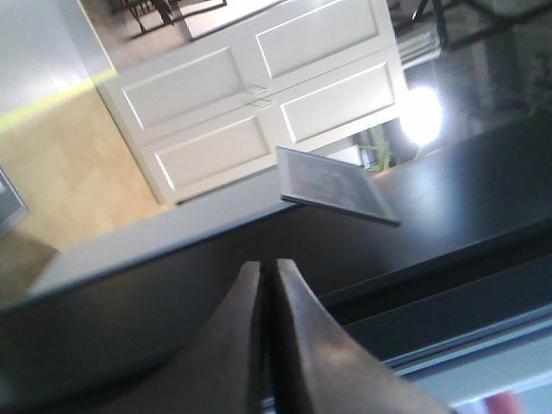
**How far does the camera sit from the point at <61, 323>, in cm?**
Approximately 111.5 centimeters

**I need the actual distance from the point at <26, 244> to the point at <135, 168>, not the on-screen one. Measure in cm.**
Approximately 158.5 centimeters

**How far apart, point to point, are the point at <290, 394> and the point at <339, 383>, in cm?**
Approximately 1.4 centimeters

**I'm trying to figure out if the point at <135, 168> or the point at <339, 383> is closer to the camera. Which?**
The point at <339, 383>

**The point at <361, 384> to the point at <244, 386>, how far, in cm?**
Approximately 1.7 centimeters

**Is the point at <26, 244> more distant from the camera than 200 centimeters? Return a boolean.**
False

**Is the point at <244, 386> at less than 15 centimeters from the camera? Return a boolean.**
True

